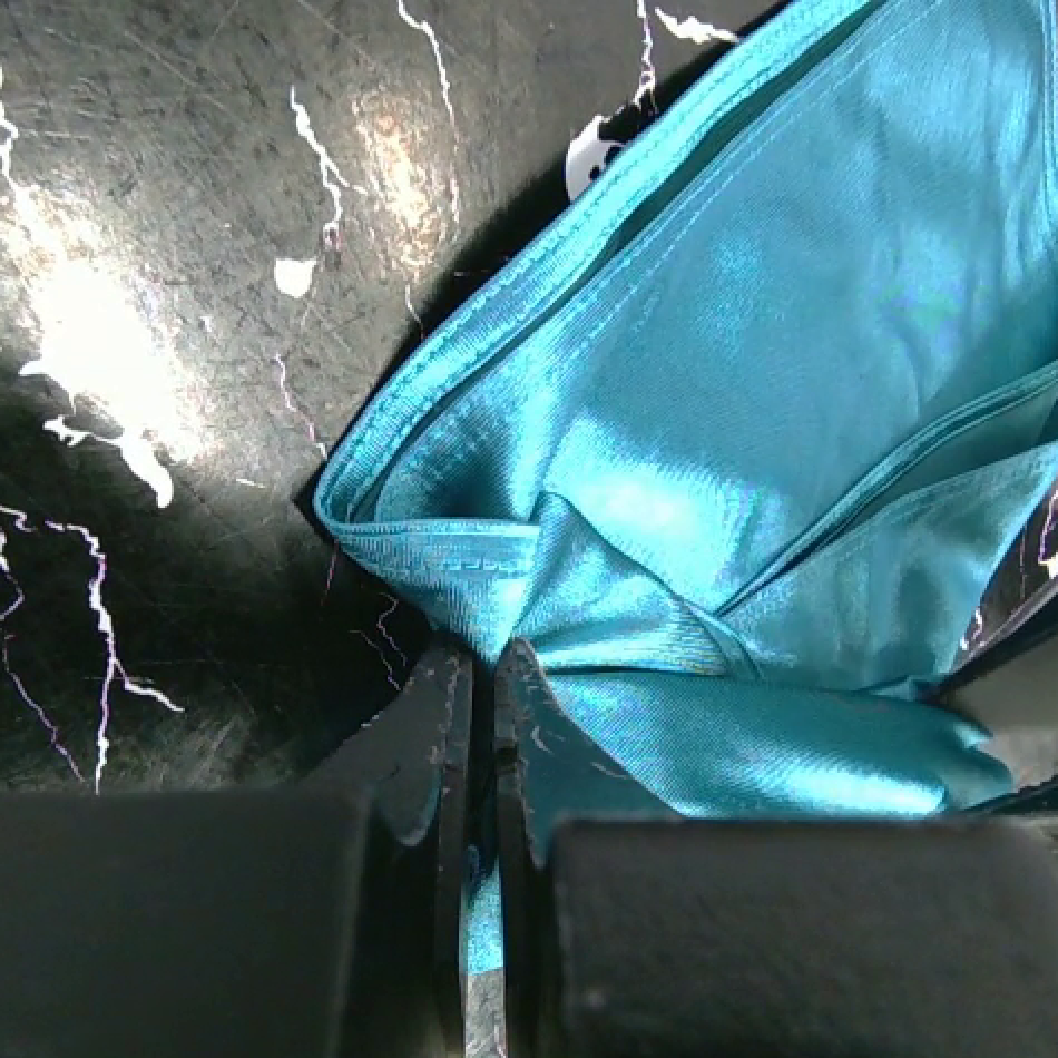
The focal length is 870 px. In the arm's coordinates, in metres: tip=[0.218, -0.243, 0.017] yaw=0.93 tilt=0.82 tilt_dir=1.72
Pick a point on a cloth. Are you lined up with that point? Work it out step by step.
Cloth: pixel (729, 451)
Going straight down, the gripper lands at: (491, 655)
Offset right in the image: about 0.068 m
Offset up in the image: about 0.026 m
Image right, in the arm's axes = (cos(yaw), sin(yaw)) = (cos(0.93), sin(0.93)) = (0.598, 0.802)
Image up, in the arm's axes = (-sin(yaw), cos(yaw)) = (-0.802, 0.598)
Move = offset right * image right + offset up * image up = 0.068 * (0.598, 0.802) + 0.026 * (-0.802, 0.598) = (0.020, 0.070) m
Goal = tip + move = (0.218, -0.243) + (0.020, 0.070) = (0.238, -0.173) m
Length of the move = sqrt(0.020^2 + 0.070^2) = 0.073 m
Lined up (within 0.02 m)? 0.073 >= 0.02, so no
